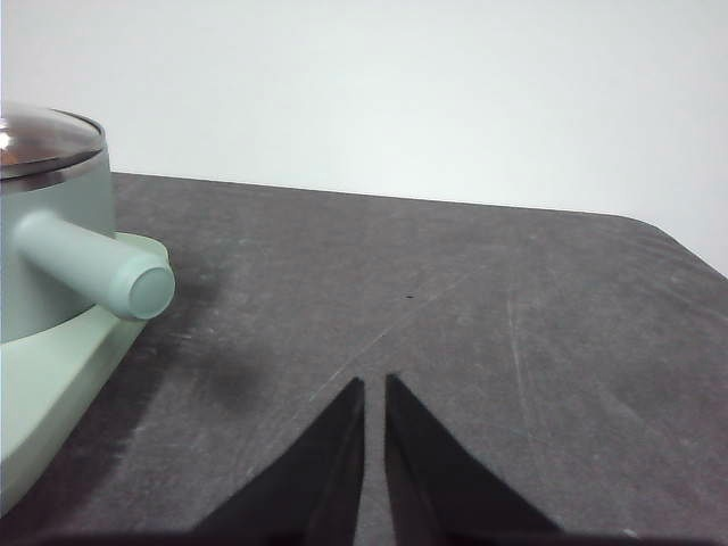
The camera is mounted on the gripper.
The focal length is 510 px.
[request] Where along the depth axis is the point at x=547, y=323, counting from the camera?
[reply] about 0.453 metres
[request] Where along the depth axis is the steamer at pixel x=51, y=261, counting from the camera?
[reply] about 0.242 metres
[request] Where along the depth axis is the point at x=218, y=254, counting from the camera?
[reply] about 0.512 metres
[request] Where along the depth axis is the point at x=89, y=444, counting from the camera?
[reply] about 0.286 metres
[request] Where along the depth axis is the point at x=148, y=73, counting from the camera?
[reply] about 0.654 metres
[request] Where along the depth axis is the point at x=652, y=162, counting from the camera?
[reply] about 0.698 metres
